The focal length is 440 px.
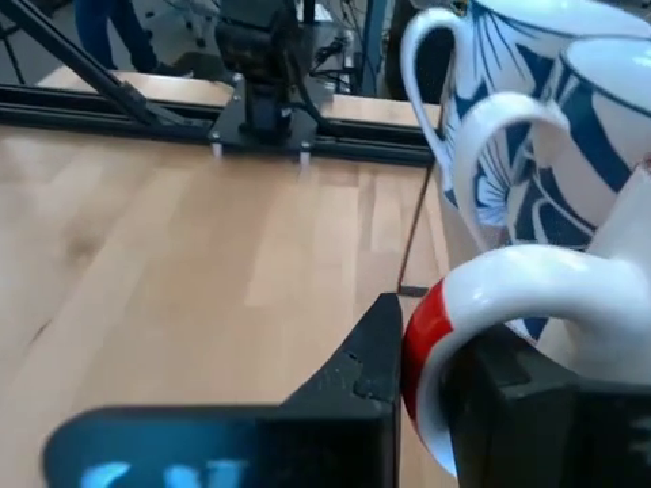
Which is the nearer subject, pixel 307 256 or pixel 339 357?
pixel 339 357

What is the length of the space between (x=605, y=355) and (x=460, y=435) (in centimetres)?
3.4

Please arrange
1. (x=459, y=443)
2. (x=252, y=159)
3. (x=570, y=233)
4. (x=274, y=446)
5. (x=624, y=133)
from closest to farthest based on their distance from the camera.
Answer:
1. (x=274, y=446)
2. (x=459, y=443)
3. (x=624, y=133)
4. (x=570, y=233)
5. (x=252, y=159)

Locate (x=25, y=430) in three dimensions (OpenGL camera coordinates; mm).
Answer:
(-189, -118, -295)

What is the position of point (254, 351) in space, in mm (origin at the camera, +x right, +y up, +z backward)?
(-54, -83, -345)

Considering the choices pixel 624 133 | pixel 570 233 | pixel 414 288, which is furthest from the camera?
pixel 414 288

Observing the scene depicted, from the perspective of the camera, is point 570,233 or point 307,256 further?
point 307,256

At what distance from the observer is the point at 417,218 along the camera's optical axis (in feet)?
1.562

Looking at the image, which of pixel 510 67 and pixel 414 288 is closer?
pixel 510 67

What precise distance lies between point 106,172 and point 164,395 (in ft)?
0.968

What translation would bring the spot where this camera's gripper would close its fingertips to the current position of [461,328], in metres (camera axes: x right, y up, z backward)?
(0.004, 0.004, 0.031)

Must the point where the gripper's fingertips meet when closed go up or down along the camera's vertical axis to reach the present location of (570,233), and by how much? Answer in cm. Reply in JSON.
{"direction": "up", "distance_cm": 2.2}

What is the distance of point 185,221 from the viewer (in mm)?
455

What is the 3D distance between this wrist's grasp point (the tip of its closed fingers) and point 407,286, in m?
0.302

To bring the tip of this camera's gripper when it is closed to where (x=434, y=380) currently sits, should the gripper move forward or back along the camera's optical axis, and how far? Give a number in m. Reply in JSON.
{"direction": "back", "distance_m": 0.027}

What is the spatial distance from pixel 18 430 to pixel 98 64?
0.401 metres

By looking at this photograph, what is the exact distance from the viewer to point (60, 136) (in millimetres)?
560

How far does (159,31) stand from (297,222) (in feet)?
10.111

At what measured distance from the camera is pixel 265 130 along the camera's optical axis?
1.800ft

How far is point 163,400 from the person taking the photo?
31.4 centimetres

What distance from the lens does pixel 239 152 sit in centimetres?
55.4

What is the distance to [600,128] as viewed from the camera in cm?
11.9

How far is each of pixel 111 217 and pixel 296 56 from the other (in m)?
0.259

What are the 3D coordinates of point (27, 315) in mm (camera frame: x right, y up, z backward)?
(-229, -55, -362)

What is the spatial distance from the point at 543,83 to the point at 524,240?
0.222ft

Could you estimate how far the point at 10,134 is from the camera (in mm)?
556

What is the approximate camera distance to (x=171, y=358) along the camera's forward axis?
0.339m
